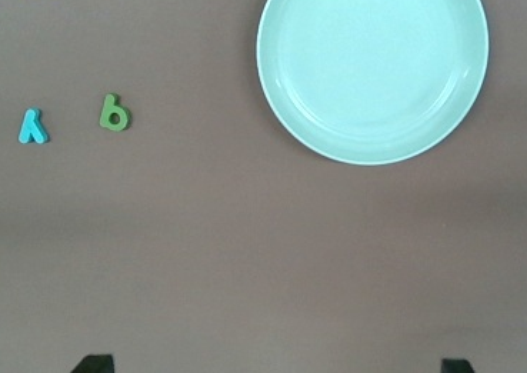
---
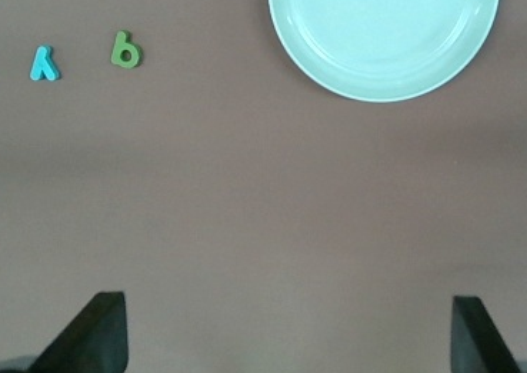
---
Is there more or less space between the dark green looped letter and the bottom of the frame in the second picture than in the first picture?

More

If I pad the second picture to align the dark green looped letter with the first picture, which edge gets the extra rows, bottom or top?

Top

